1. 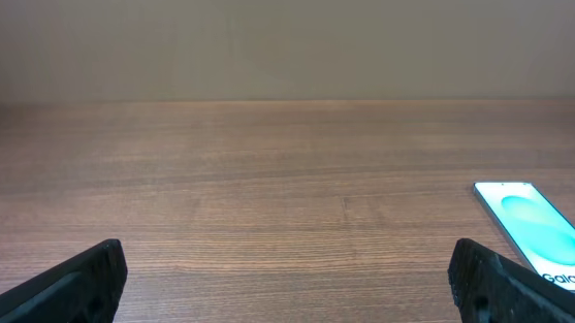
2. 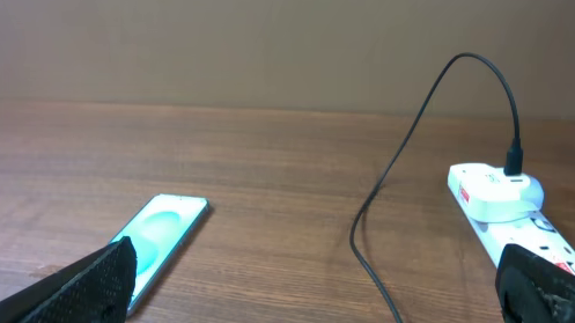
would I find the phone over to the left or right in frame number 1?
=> right
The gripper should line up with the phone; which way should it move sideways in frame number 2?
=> left
